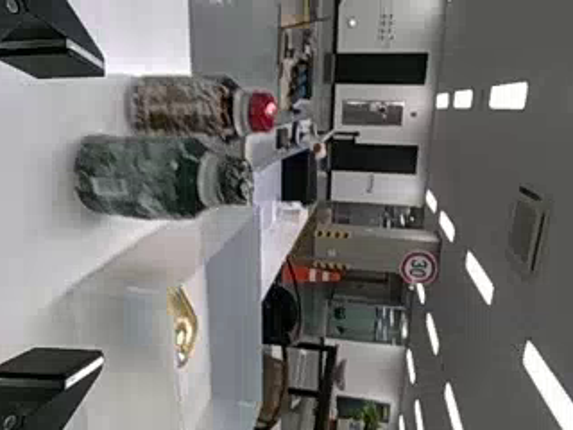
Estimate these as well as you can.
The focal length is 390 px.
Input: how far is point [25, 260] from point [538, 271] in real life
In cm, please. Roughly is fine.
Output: about 419 cm
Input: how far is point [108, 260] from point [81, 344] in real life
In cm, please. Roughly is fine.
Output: about 7 cm
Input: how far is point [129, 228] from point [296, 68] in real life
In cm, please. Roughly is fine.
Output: about 489 cm
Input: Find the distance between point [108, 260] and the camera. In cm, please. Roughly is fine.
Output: about 35 cm
